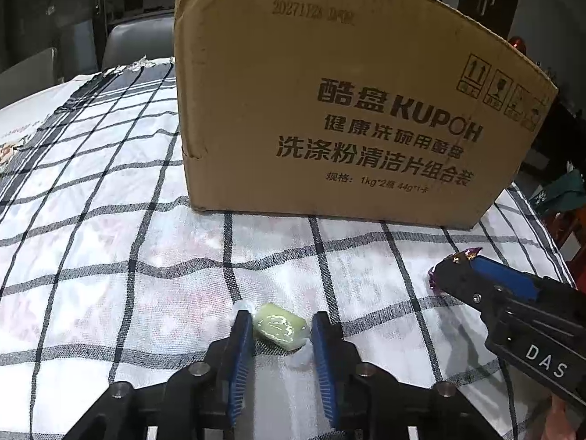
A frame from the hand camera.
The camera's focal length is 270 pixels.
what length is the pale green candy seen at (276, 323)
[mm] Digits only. 28
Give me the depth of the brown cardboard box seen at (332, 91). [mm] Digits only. 108
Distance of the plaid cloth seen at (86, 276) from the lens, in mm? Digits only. 135
